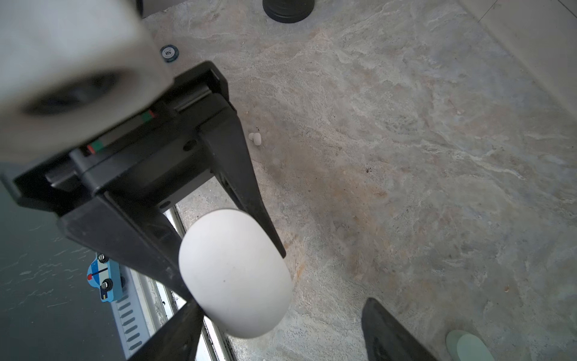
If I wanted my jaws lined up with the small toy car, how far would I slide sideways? 26.1 centimeters to the left
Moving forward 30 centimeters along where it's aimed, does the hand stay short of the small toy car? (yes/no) no
